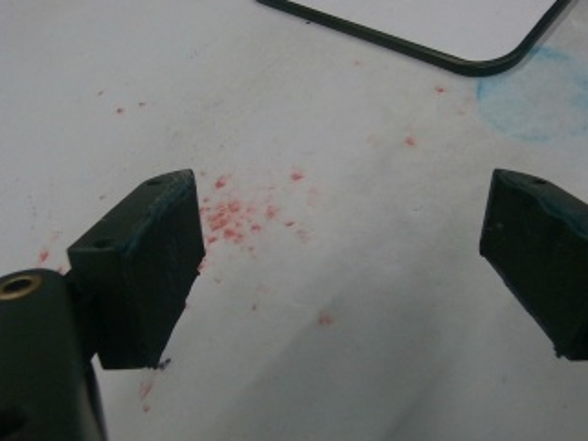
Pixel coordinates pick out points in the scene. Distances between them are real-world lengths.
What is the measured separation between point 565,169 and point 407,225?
0.185ft

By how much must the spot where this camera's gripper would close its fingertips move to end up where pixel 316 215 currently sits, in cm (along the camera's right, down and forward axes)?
(-0.4, 0.3, 3.9)

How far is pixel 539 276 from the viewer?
0.08 metres

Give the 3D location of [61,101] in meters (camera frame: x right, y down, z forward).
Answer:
(-0.128, -0.065, 0.228)

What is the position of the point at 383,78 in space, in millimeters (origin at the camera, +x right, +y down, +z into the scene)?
(39, -62, 171)

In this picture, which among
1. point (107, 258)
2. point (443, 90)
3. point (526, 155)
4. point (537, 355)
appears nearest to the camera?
point (107, 258)

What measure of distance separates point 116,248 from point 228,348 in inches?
2.75

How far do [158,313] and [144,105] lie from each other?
151mm

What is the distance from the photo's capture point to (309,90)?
180 millimetres

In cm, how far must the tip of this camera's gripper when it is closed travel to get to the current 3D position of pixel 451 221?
4.7

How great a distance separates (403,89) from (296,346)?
112mm

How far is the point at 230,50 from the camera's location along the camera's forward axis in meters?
0.21

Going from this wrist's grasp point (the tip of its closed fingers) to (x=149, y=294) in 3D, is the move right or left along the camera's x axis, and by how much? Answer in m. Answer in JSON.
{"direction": "left", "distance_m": 0.041}

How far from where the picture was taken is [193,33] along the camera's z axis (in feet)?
0.75

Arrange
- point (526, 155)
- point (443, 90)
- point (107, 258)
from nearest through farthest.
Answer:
1. point (107, 258)
2. point (526, 155)
3. point (443, 90)

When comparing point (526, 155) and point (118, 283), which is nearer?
point (118, 283)

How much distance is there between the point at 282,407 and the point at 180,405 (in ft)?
0.11

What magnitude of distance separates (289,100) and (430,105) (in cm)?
6.2

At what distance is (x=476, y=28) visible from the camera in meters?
0.17

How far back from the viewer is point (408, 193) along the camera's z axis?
0.460 ft

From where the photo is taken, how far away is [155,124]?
0.20 metres

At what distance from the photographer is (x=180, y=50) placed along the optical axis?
0.22 meters

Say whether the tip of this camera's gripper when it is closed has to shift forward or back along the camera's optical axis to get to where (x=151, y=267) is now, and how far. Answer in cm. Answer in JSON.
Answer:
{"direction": "back", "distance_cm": 2.5}

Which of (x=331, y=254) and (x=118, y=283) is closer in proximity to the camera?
(x=118, y=283)

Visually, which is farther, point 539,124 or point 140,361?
point 539,124

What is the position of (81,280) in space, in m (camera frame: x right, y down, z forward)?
(-0.038, 0.011, 0.075)

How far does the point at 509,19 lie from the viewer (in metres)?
0.16
